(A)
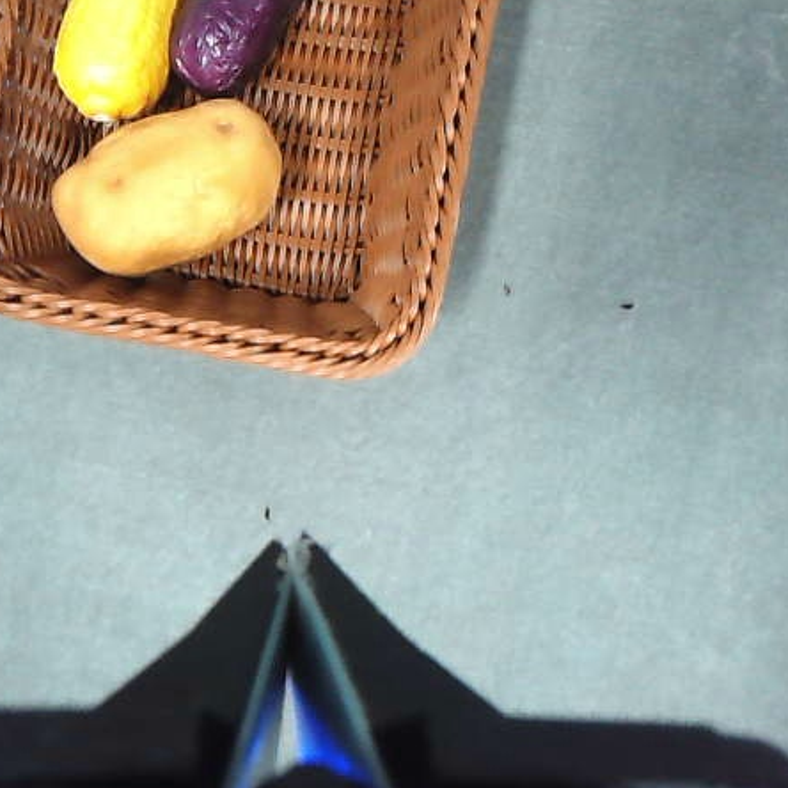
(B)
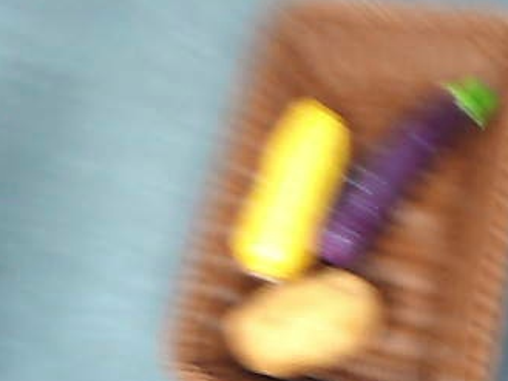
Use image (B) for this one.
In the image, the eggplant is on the right.
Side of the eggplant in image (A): left.
